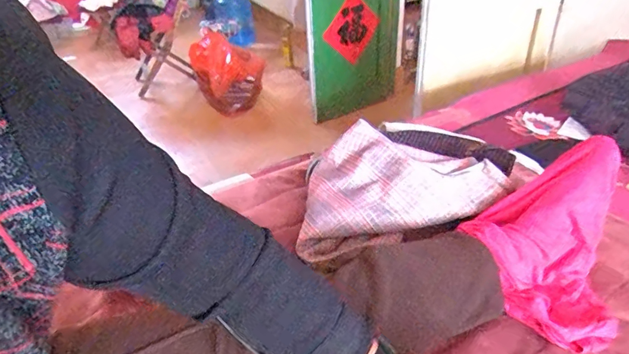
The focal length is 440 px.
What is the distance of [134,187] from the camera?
10.29 inches

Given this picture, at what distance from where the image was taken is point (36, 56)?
0.211 metres

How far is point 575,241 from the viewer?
1.944ft

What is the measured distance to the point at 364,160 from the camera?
761mm

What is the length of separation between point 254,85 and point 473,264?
2226 mm

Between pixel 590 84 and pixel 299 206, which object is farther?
pixel 590 84

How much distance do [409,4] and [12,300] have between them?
2.786 meters

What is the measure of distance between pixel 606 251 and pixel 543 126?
492mm

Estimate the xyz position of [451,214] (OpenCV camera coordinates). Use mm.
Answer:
(213, 58, 688)

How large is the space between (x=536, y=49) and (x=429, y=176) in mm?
1293

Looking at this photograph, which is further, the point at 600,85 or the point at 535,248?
the point at 600,85

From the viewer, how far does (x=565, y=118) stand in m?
1.040

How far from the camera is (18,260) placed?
0.714 feet

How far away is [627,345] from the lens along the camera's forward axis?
546 millimetres

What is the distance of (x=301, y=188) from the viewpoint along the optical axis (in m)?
0.877

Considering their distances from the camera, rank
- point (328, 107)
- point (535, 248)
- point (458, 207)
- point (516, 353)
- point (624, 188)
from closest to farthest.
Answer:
point (516, 353) → point (535, 248) → point (458, 207) → point (624, 188) → point (328, 107)

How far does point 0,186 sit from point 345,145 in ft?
2.072

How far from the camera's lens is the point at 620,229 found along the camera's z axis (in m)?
0.701

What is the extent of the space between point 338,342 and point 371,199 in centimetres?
34.4

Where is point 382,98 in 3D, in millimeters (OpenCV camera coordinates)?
(375, -438, 2456)

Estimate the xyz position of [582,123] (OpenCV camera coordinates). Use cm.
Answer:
(61.3, -12.3, 101.3)

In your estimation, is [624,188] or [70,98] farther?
[624,188]

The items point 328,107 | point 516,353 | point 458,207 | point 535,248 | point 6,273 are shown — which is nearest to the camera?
point 6,273
